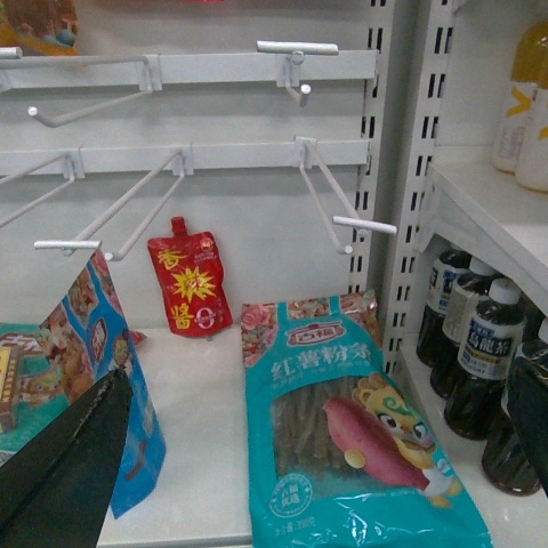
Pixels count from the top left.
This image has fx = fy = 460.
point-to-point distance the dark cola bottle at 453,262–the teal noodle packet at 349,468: 12.8 inches
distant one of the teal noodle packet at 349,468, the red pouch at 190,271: the red pouch
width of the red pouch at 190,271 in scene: 3.6 inches
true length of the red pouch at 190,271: 7.0 inches
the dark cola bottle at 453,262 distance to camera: 24.1 inches
